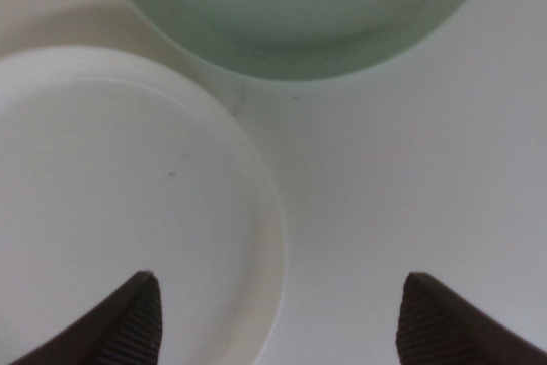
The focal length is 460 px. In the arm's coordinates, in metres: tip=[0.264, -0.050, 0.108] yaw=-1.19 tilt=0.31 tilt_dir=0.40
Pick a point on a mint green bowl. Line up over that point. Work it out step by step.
Mint green bowl: pixel (283, 40)
Spot straight below the gripper: (269, 246)
Error right in the image ≈ 0.006 m
Error up in the image ≈ 0.096 m
Image right, in the arm's axes = (cos(yaw), sin(yaw)) = (cos(-1.19), sin(-1.19)) = (0.372, -0.928)
Image up, in the arm's axes = (-sin(yaw), cos(yaw)) = (0.928, 0.372)
Move = error right × image right + error up × image up = 0.006 × (0.372, -0.928) + 0.096 × (0.928, 0.372) = (0.091, 0.030) m
Target = tip + move = (0.264, -0.050) + (0.091, 0.030) = (0.355, -0.020) m
Distance to move = √(0.091² + 0.030²) = 0.096 m
Already lined up (within 0.02 m)? 0.096 ≥ 0.02, so no
